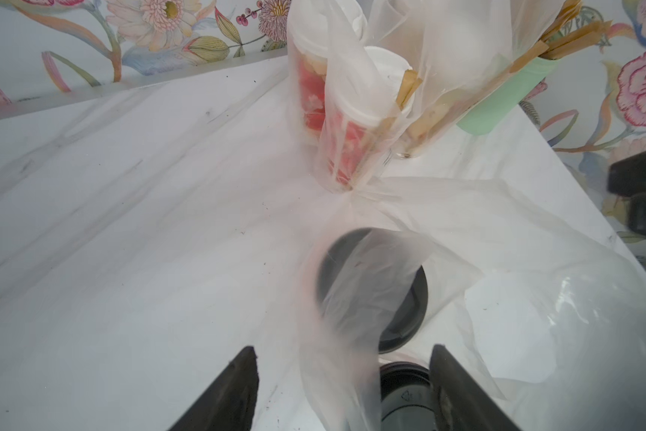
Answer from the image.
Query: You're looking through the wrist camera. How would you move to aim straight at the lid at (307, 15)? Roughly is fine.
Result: Move 4 cm to the left and 14 cm up to align with the lid at (307, 15).
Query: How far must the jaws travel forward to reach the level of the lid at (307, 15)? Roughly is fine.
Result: Approximately 26 cm.
